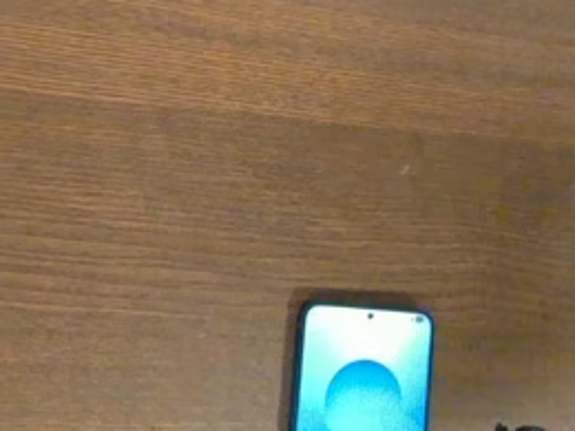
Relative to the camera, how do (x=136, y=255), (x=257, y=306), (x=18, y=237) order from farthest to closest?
(x=257, y=306) → (x=136, y=255) → (x=18, y=237)

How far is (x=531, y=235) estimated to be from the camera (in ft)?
1.45

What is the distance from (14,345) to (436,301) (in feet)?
0.75

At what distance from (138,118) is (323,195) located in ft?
0.35

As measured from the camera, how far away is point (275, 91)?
38.3 centimetres

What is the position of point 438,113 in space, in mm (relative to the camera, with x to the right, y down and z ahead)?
(83, -57, 422)

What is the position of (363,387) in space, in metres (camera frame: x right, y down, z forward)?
(0.038, 0.089, 0.383)

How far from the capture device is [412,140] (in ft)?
1.36

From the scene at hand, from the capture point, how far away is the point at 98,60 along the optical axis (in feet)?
1.14

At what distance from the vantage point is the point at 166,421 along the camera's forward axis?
13.84 inches

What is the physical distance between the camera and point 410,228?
41.1 cm

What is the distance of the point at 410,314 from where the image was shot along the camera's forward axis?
397 millimetres

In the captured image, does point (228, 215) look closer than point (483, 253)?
Yes

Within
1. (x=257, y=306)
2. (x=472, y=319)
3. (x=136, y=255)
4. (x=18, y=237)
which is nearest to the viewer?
(x=18, y=237)

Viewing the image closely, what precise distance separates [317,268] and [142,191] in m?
0.10

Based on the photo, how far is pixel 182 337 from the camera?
35.7 centimetres

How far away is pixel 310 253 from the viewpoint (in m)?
0.39

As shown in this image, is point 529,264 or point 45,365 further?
point 529,264

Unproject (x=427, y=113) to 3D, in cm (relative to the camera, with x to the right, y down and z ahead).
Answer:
(7.7, -5.7, 42.0)

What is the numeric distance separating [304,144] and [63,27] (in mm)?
139

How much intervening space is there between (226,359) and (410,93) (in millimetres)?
179

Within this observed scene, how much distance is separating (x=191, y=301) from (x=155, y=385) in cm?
4.5

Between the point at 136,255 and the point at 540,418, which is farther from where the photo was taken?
the point at 540,418
